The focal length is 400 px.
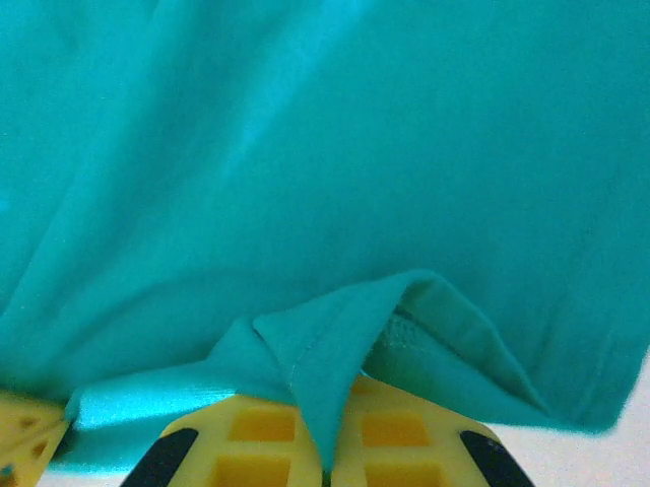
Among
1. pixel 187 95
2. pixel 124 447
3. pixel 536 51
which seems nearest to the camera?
pixel 536 51

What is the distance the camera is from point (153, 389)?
14.3 cm

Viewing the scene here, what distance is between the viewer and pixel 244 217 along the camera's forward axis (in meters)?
0.133

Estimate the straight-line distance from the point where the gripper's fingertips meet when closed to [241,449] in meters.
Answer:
0.038

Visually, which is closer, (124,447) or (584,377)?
(584,377)

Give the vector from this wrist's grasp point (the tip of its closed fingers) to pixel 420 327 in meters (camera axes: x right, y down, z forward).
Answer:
(0.029, -0.008, 0.028)

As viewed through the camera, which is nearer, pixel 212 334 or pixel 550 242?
pixel 550 242

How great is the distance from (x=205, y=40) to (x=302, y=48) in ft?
0.103

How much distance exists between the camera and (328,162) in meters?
0.124

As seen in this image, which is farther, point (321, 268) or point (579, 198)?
point (321, 268)

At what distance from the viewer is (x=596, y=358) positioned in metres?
0.116

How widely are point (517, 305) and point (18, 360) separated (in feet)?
0.636

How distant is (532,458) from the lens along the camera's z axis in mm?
131

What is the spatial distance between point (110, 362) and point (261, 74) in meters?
0.124

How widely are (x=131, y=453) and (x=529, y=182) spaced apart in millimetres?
170

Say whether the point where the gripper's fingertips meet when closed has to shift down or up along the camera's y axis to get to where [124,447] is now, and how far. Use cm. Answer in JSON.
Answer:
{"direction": "down", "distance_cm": 4.6}

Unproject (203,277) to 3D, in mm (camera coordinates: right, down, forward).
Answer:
(-42, 12, 141)

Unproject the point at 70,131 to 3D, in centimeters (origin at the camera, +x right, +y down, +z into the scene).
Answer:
(-9.2, -4.1, 14.4)

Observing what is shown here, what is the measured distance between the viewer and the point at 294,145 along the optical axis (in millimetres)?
125

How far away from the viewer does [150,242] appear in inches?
5.69

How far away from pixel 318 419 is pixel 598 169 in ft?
0.326

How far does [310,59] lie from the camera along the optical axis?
0.390 feet

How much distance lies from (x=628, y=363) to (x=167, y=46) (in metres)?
0.168

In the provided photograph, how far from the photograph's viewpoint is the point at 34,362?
6.47 inches

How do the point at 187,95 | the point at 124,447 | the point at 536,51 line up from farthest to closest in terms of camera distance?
the point at 124,447
the point at 187,95
the point at 536,51

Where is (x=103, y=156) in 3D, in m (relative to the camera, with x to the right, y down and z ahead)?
(-0.077, -0.030, 0.138)

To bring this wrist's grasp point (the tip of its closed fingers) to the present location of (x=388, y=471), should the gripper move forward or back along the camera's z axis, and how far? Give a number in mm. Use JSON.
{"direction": "back", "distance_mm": 35}
